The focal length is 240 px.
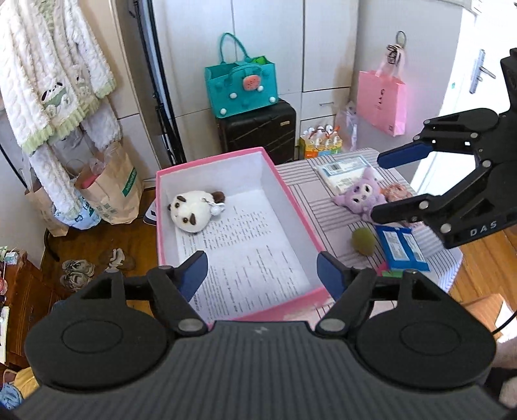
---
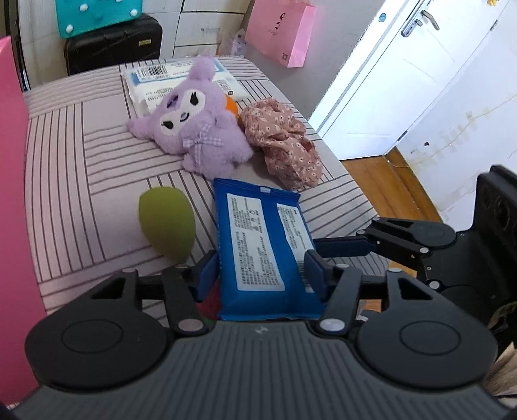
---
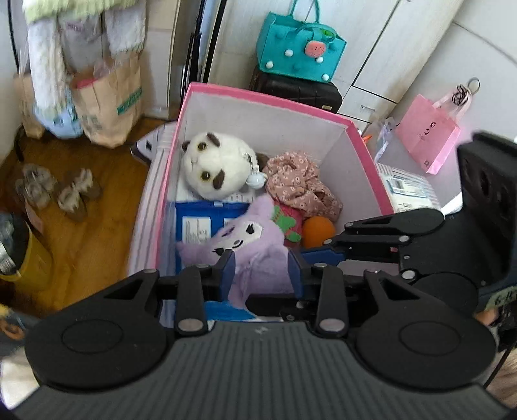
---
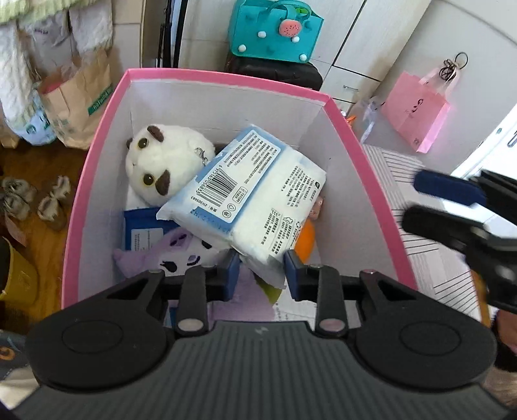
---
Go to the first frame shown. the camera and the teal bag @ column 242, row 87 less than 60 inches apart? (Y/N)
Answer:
Y
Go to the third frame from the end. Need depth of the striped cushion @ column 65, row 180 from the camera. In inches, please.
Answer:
Approximately 6.4 inches
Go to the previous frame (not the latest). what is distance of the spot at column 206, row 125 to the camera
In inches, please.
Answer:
Approximately 10.4 inches
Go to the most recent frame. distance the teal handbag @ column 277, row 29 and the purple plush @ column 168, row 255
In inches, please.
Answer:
Approximately 30.0 inches
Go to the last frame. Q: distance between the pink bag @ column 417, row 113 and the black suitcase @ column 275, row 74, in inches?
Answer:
Approximately 24.3 inches
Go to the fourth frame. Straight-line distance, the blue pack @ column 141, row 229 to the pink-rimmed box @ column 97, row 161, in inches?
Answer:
Approximately 3.4 inches
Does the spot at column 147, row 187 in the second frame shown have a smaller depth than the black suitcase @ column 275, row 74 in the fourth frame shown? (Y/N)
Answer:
Y
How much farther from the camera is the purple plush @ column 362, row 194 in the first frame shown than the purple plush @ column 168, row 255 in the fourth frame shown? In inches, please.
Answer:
11.3 inches
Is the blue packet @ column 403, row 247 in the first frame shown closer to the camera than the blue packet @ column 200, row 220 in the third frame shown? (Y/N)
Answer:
N
